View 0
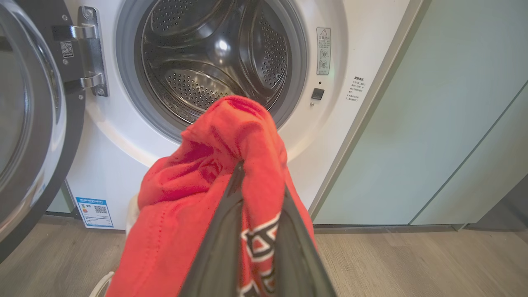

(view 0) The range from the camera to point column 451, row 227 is 88.6 cm.
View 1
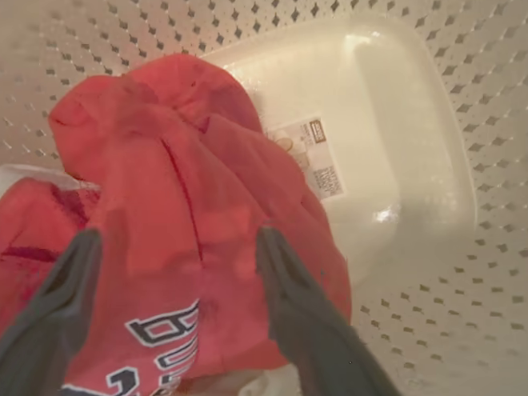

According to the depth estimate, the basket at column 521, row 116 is 20.3 cm from the camera.
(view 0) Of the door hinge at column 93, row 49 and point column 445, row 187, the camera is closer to the door hinge at column 93, row 49.
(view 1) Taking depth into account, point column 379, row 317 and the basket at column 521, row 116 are 13.5 cm apart.
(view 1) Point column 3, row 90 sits 18.4 cm from the camera.
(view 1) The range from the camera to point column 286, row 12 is 22.5 cm.
